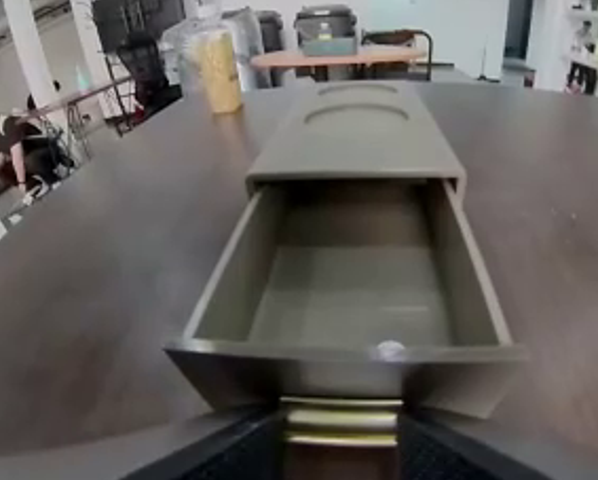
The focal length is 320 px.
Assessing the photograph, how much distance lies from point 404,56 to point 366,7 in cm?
243.1

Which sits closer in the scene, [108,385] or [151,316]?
[108,385]

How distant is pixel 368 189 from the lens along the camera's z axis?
0.821 ft

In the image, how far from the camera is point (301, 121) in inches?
9.62

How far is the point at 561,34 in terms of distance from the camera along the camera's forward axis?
2.05 meters

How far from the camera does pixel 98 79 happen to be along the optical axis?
4008mm

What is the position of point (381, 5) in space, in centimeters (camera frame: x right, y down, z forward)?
(138.2, -428.3, 495.8)

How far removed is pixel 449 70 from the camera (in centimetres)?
509.9

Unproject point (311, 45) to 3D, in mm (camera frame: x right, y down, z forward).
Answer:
(43, -925, 1397)

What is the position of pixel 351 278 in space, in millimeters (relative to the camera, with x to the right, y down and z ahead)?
(25, 18, 149)

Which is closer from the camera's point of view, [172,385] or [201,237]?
[172,385]

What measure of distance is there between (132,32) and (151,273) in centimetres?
429.5

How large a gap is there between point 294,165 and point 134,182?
280 mm

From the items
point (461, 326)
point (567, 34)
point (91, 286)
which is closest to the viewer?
point (461, 326)

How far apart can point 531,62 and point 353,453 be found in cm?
860.3

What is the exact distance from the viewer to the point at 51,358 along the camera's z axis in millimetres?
175

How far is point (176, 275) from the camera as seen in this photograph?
222 millimetres

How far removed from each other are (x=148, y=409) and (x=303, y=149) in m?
0.17

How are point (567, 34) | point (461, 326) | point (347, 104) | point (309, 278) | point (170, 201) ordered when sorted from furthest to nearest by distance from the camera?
point (567, 34)
point (170, 201)
point (347, 104)
point (309, 278)
point (461, 326)

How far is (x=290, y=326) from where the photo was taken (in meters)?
0.14

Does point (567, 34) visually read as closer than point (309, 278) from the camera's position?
No

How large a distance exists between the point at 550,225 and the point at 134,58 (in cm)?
404.0

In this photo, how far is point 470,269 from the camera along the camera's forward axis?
110mm
